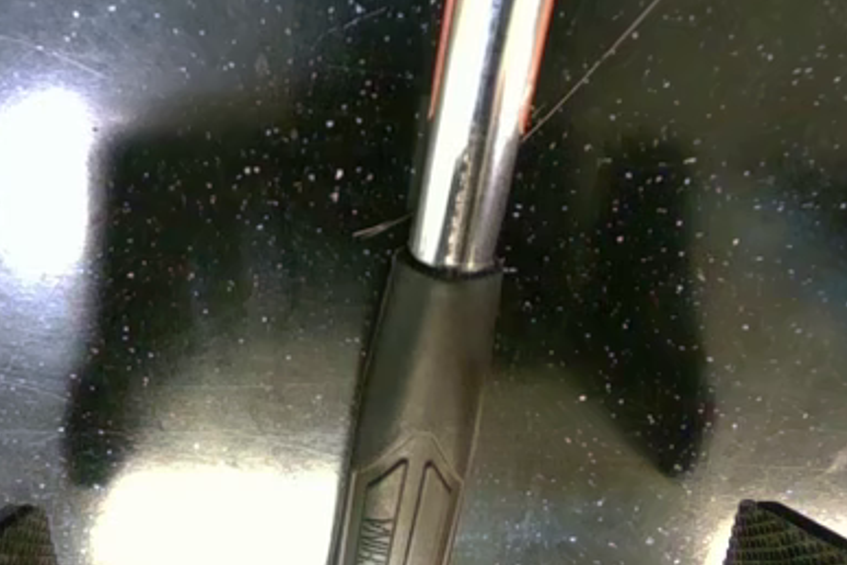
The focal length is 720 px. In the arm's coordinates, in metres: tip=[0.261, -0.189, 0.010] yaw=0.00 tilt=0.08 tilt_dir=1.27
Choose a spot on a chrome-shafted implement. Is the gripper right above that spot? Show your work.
Chrome-shafted implement: pixel (462, 139)
Going straight down, the gripper lands at: (394, 516)
Error right in the image ≈ 0.005 m
Error up in the image ≈ 0.053 m
Image right, in the arm's axes = (cos(yaw), sin(yaw)) = (cos(0.00), sin(0.00)) = (1.000, 0.000)
Image up, in the arm's axes = (-sin(yaw), cos(yaw)) = (0.000, 1.000)
Move = error right × image right + error up × image up = 0.005 × (1.000, 0.000) + 0.053 × (0.000, 1.000) = (0.005, 0.053) m
New position = tip + move = (0.261, -0.189) + (0.005, 0.053) = (0.266, -0.136) m
Distance to move = √(0.005² + 0.053²) = 0.053 m
Lined up (within 0.02 m)? 0.053 ≥ 0.02, so no
